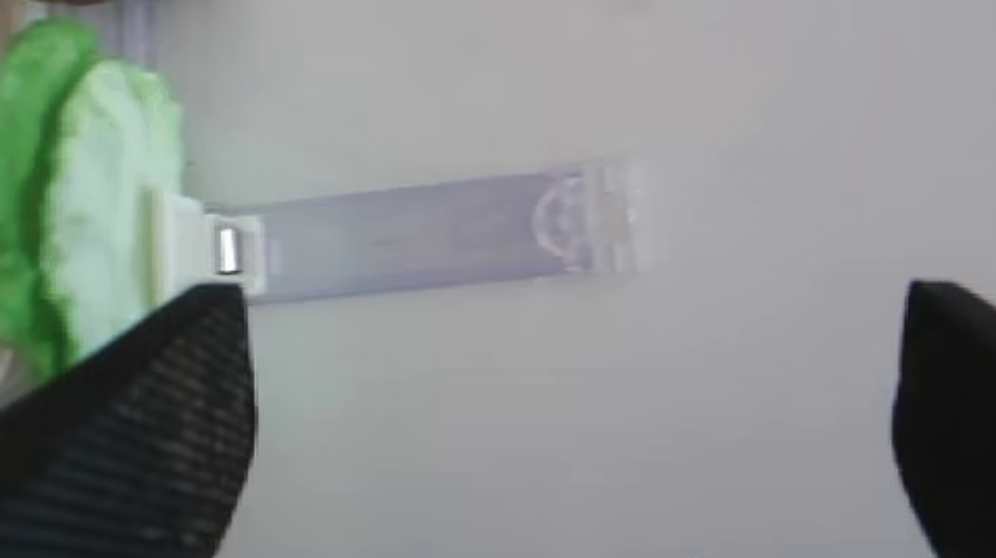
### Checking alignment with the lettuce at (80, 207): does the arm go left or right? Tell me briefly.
Compared with the jaws, the lettuce at (80, 207) is off to the left.

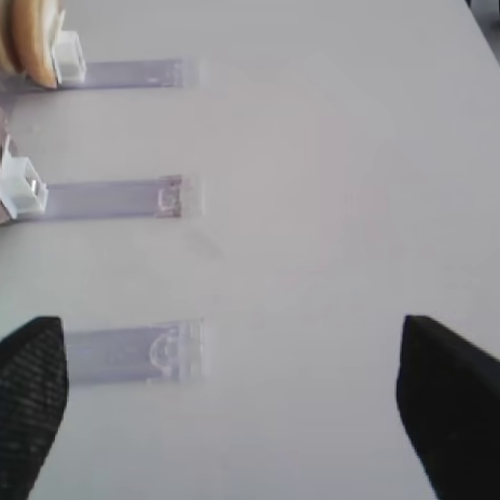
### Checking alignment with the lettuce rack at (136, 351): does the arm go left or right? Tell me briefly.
Compared with the jaws, the lettuce rack at (136, 351) is off to the left.

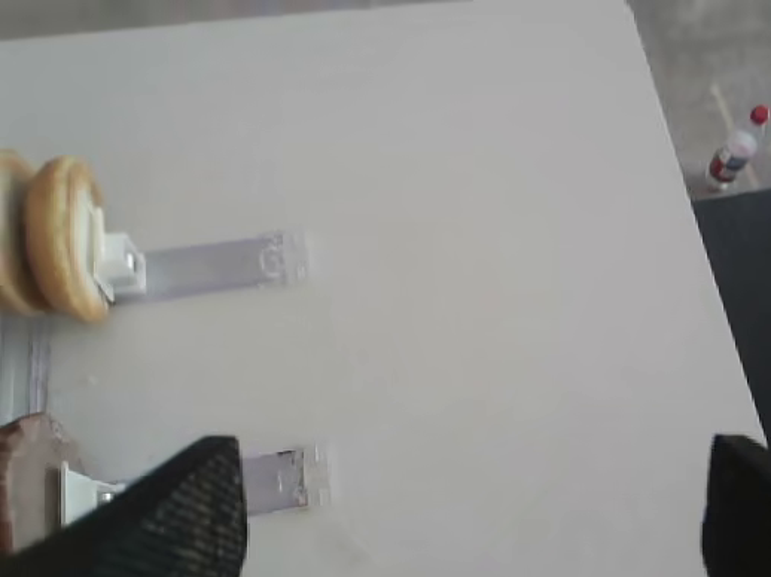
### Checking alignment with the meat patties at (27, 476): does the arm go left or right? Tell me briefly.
Compared with the jaws, the meat patties at (27, 476) is off to the left.

